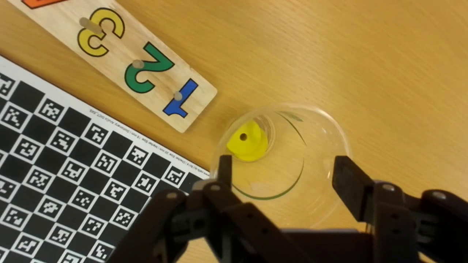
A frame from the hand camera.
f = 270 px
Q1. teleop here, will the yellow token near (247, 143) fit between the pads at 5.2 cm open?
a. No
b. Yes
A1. b. Yes

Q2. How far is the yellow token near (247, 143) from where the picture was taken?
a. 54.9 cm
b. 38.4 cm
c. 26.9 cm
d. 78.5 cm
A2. c. 26.9 cm

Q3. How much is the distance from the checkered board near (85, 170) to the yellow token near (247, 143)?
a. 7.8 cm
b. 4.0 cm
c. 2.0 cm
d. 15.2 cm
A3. d. 15.2 cm

